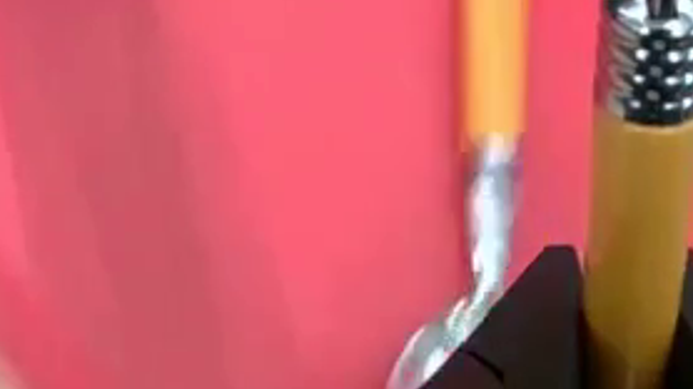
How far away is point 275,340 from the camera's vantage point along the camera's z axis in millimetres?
175

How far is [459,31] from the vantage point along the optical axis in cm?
20.9

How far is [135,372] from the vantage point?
0.170 meters

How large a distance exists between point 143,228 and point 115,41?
4.5 centimetres

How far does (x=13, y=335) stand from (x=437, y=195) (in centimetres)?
8.9

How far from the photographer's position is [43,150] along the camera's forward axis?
7.20 inches

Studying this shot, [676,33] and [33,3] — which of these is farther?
[33,3]

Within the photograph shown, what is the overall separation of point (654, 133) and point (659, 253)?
12 millimetres

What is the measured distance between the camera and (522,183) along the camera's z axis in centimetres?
19.3

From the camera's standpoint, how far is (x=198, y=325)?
17.5 centimetres

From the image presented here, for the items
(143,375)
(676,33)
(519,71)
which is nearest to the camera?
(676,33)

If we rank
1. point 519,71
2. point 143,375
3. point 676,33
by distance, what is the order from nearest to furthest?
point 676,33
point 143,375
point 519,71

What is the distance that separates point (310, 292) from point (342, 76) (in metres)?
0.056

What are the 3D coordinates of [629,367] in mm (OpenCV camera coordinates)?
(28, 18, 79)

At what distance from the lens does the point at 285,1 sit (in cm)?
21.1

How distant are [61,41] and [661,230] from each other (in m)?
0.155

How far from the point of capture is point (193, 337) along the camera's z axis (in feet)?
0.570

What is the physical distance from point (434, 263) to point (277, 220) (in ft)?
0.118

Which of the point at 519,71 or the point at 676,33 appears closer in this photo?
the point at 676,33

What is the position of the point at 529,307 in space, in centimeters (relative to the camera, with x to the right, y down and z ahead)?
(1.9, 1.2, 8.3)

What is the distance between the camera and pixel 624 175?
71mm

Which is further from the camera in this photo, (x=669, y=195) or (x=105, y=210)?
(x=105, y=210)

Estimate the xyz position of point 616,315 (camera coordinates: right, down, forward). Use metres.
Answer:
(0.027, 0.012, 0.077)
